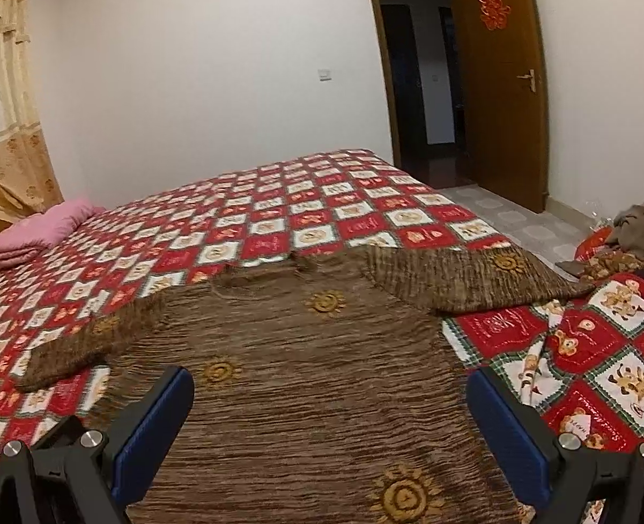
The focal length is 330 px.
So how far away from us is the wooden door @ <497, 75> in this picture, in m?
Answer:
~1.93 meters
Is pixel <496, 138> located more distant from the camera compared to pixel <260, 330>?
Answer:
Yes
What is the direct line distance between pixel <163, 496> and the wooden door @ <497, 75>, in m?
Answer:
~2.77 meters
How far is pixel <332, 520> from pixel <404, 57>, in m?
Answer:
~4.40 meters
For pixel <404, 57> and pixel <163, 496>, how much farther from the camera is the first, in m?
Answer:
~3.25 meters
